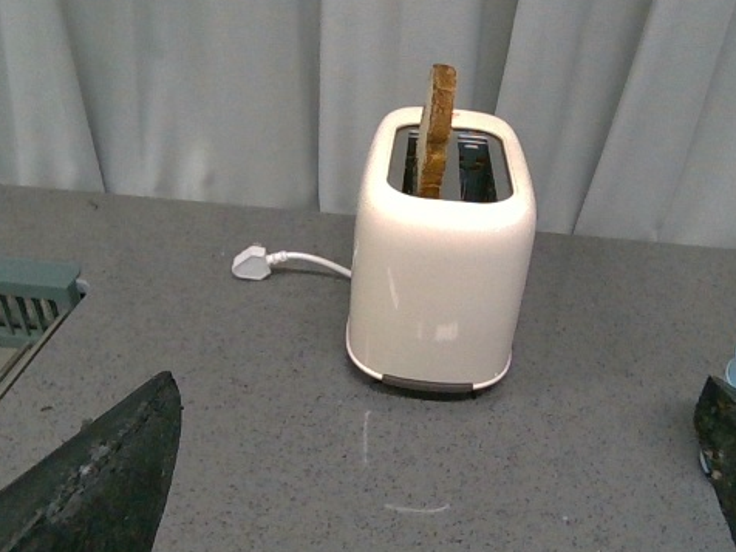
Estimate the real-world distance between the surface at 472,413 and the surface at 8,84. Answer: 638 mm
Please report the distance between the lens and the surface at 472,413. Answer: 480 mm
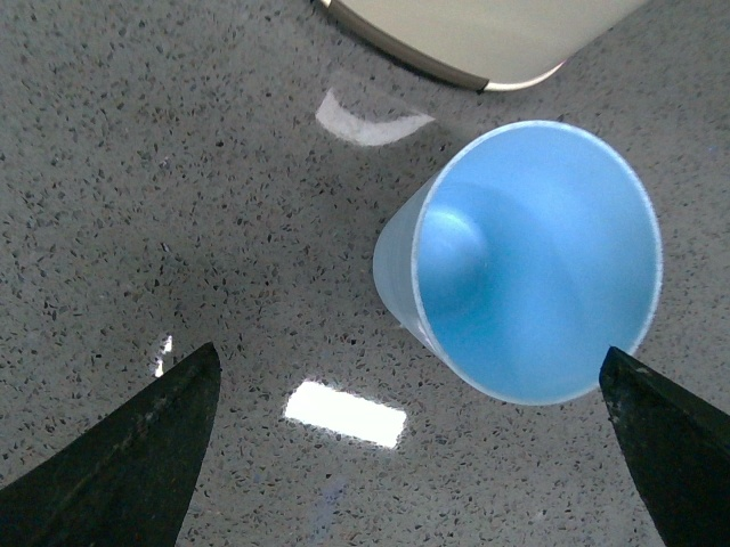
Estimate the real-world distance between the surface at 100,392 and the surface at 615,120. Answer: 264 mm
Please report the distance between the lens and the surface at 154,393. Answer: 81 mm
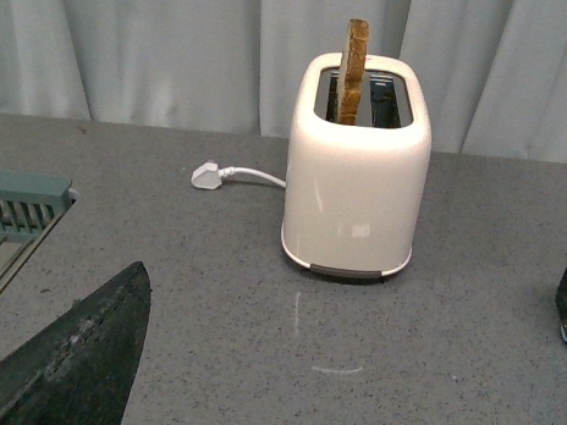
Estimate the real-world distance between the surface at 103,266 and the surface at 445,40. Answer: 496 mm
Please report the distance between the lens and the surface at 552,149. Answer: 697 mm
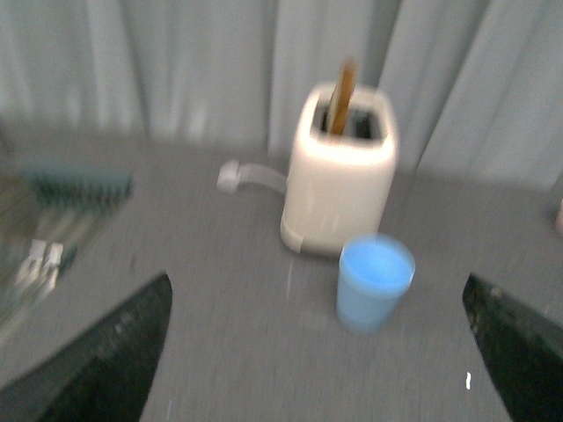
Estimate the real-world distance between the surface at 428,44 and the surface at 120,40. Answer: 543 mm
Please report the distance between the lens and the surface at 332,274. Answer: 464 mm
